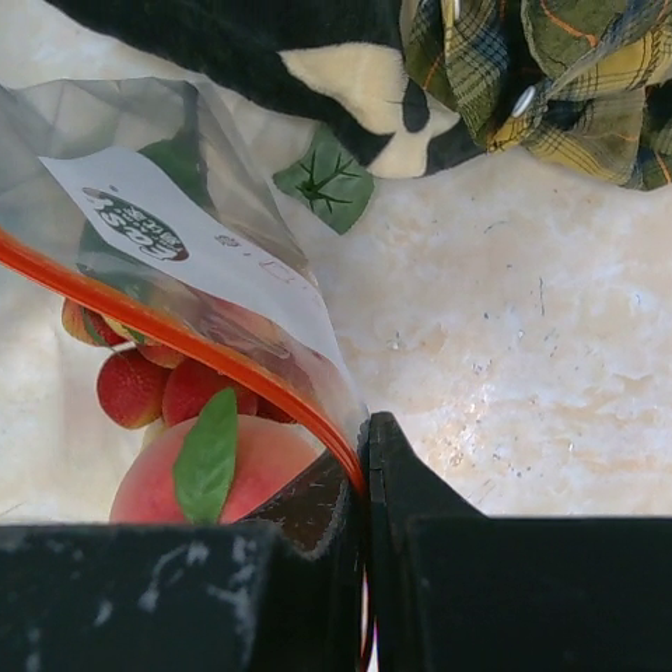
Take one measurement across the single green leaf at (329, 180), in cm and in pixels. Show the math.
Physical size ≈ 5.0 cm
Opposite edges: (302, 157), (363, 209)
Size in pixels = sqrt((363 - 302)^2 + (209 - 157)^2) = 80 px
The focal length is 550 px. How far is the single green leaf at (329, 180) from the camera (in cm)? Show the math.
Depth = focal length * physical size / size in pixels = 550 * 5.0 / 80 = 34.4 cm
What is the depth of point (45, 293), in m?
0.341
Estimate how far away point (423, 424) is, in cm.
36.2
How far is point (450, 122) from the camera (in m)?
0.322
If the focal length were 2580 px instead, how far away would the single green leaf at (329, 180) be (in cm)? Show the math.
Depth = focal length * physical size / size in pixels = 2580 * 5.0 / 80 = 161.2 cm
